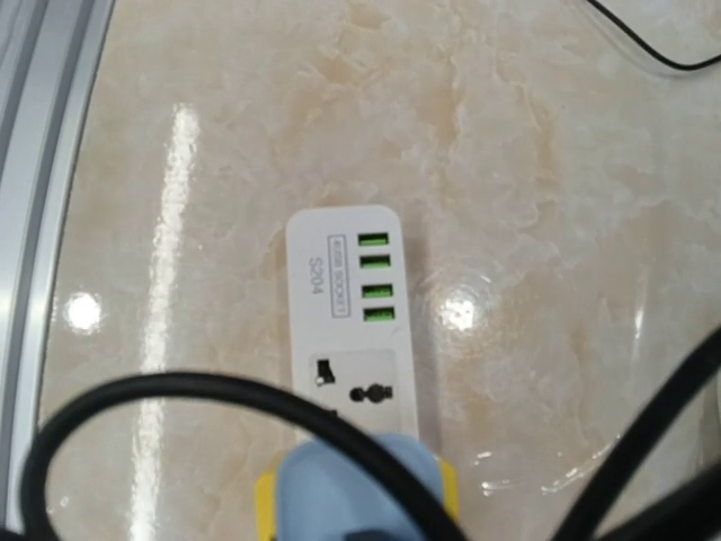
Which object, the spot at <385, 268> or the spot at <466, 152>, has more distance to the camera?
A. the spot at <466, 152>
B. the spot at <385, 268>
A.
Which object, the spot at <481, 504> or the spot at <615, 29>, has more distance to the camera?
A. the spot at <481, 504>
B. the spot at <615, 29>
B.
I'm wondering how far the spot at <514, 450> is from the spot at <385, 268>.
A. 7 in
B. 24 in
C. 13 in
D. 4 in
D.
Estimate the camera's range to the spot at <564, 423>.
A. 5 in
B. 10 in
B.
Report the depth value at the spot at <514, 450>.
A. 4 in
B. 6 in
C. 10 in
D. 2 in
C.
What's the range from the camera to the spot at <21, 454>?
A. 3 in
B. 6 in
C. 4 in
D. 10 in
D.
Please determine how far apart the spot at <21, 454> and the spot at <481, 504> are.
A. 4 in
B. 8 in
B.
